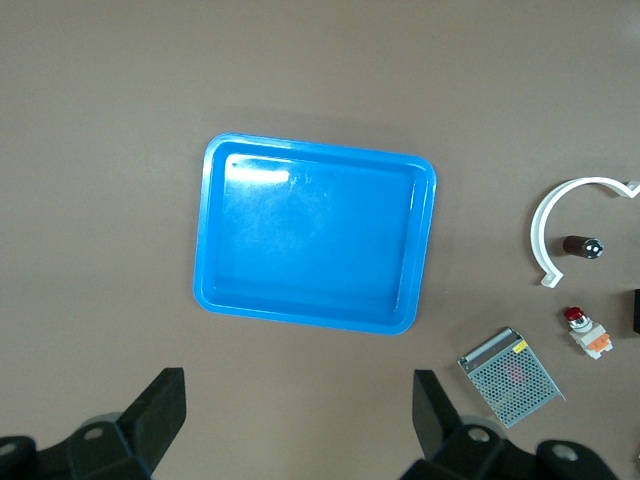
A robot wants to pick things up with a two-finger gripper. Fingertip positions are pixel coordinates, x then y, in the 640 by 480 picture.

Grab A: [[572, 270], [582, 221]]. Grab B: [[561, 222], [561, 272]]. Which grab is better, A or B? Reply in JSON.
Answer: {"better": "A", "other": "slips"}

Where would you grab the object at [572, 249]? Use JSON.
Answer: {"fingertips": [[575, 262], [583, 229]]}

